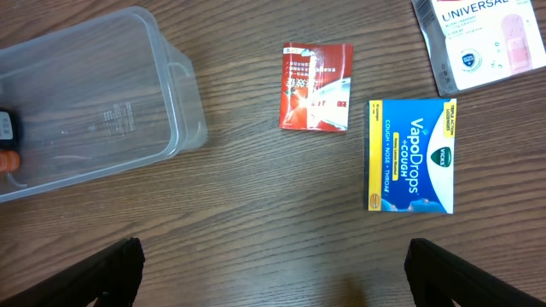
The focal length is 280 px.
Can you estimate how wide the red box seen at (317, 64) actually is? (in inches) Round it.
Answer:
It's about 3 inches across.
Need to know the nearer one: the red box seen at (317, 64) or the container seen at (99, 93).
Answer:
That's the red box.
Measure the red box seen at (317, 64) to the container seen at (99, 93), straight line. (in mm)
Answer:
~276 millimeters
